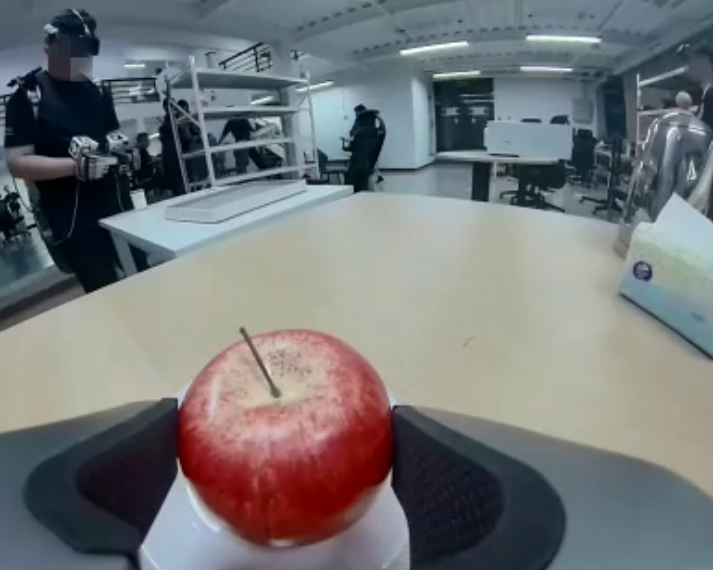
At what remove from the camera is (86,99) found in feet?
2.157

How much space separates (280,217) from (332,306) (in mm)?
413

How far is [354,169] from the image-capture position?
2.000 m

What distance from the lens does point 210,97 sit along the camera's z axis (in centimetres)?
242.0

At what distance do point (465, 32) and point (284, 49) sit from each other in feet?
10.442

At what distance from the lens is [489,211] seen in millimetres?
551

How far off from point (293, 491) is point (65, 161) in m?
1.274

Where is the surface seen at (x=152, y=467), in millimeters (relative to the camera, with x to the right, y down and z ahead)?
(-57, 57, 62)

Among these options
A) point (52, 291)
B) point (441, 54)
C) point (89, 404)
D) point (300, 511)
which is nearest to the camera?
point (300, 511)

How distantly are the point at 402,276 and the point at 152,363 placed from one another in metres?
0.267

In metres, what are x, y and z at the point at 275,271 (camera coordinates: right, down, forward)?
(-0.102, -0.017, 0.344)

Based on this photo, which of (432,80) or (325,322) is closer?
(325,322)

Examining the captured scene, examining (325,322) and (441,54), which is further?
(441,54)

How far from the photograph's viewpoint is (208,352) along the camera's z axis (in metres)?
0.210

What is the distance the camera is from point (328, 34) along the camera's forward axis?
12.388ft

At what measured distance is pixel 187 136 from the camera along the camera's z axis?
2613 mm

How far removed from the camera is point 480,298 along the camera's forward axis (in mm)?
278

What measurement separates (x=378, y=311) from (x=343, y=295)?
4.6cm

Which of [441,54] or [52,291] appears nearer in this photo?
[52,291]

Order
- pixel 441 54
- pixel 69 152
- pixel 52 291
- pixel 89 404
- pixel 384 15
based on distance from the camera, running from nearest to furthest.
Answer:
pixel 89 404, pixel 69 152, pixel 52 291, pixel 384 15, pixel 441 54

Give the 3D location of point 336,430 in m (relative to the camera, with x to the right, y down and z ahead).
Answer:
(-0.004, 0.036, 0.067)

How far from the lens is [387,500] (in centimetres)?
11.3

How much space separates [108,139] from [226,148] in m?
2.017
